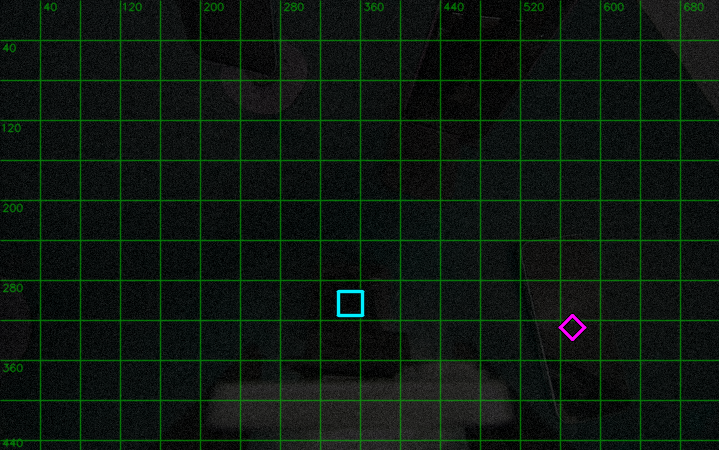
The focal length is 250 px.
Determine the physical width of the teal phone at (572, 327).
approximately 7.5 cm
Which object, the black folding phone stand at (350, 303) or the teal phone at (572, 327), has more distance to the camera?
the teal phone
